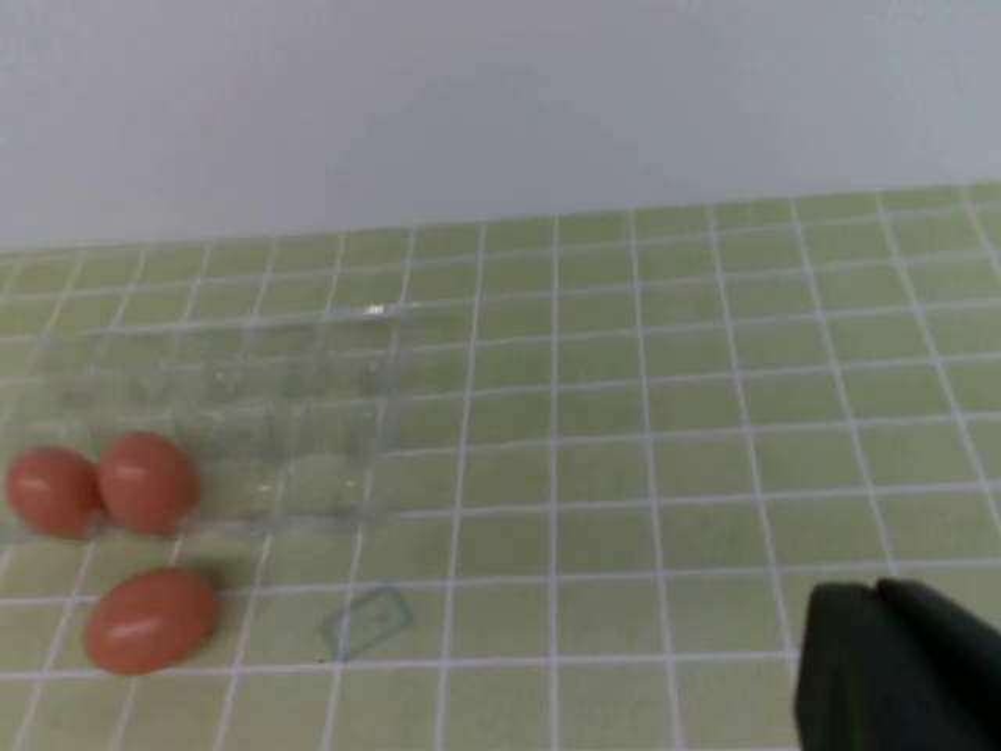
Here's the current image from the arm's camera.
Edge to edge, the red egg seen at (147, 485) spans 0.047 meters.
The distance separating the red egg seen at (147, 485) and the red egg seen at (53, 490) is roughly 0.049 meters.
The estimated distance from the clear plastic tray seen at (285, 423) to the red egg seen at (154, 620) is 0.144 meters.
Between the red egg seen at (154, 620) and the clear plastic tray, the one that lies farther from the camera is the clear plastic tray.
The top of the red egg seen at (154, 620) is 0.031 meters above the table.
